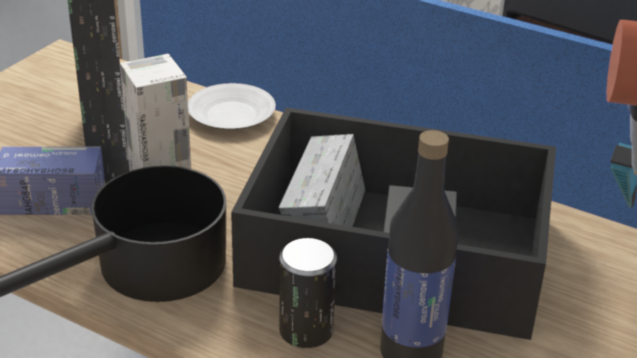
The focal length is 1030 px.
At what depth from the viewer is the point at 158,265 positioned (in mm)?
1260

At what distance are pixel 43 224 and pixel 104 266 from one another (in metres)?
0.16

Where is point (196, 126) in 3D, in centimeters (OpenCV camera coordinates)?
(-19.5, -8.5, 164.3)

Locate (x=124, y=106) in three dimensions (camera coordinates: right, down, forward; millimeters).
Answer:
(-266, -100, 1413)

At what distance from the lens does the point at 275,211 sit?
4.774 ft

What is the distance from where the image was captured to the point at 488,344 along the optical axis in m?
1.25

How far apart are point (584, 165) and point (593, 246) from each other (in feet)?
1.12

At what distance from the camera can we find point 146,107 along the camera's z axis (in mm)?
1351

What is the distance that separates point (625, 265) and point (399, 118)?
0.61 m

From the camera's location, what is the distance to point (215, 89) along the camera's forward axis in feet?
5.60

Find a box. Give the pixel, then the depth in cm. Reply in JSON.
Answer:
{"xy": [49, 180], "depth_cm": 140.5}

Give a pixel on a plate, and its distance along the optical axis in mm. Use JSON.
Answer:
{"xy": [231, 106], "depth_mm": 1689}

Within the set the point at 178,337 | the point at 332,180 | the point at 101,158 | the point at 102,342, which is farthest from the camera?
the point at 102,342

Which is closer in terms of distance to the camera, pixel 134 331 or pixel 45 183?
pixel 134 331

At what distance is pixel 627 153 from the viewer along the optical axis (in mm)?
1131

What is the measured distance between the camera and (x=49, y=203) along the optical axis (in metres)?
1.43

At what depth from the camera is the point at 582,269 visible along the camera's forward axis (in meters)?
1.37

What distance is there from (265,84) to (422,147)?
0.98 meters

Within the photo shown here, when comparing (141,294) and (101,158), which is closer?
(141,294)

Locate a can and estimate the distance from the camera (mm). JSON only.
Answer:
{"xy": [307, 293], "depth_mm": 1178}
